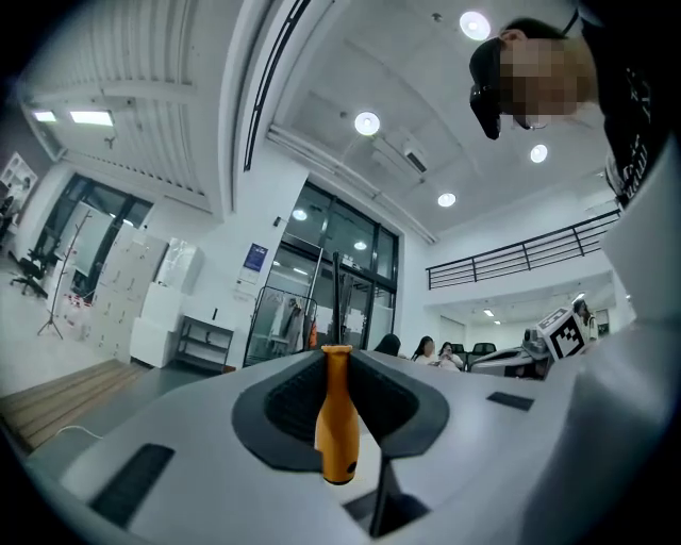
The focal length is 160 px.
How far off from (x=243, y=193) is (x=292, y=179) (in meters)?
1.13

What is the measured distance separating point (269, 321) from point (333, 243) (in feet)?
7.39

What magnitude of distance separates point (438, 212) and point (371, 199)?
2.40 meters

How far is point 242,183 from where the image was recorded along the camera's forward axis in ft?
8.41

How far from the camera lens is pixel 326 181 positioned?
3683 mm

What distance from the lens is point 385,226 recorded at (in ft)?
15.57

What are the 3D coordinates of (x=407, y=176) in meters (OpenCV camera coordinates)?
(1.887, -2.608, 3.716)

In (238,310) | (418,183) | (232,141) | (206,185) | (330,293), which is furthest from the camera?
(418,183)

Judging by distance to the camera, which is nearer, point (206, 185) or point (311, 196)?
point (206, 185)

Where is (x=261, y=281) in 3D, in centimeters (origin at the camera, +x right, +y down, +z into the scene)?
(-122.3, 13.6, 246.1)

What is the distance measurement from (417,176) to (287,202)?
340.8 centimetres

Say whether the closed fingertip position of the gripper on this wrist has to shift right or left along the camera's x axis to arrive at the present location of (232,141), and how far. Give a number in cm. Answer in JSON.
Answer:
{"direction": "left", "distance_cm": 112.9}

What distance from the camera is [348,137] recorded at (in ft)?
10.90

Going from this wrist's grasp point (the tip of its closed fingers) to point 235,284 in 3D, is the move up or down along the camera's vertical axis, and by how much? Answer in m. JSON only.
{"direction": "down", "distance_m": 0.126}

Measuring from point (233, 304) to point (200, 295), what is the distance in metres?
0.52

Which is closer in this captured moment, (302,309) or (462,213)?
(302,309)

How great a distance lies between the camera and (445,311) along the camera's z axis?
188.50 inches

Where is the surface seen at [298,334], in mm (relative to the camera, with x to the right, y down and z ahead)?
(-579, 938, 2312)

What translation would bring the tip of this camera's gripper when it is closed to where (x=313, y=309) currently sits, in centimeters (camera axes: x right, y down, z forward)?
(-45.7, 64.4, 292.0)

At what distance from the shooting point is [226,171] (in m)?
1.53

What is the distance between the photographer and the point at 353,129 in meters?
3.08

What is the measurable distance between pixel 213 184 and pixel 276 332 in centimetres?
218.7

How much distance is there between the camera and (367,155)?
368.3 cm

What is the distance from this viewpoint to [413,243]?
495.9cm

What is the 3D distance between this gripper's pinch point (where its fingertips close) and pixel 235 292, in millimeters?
2635

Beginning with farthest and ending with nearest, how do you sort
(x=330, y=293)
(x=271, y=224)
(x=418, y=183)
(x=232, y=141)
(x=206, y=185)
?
(x=418, y=183), (x=330, y=293), (x=271, y=224), (x=206, y=185), (x=232, y=141)

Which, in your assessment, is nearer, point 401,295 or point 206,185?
point 206,185
